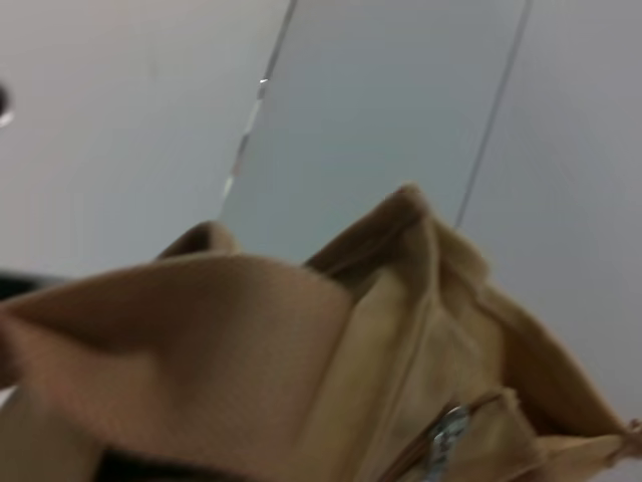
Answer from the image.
[INFO] farther-by point (172, 218) vs point (594, 259) (m): 0.30
[INFO] real distance point (294, 247) to point (172, 218) (m): 0.20
[INFO] distance point (324, 152) to point (594, 259) (m): 0.36
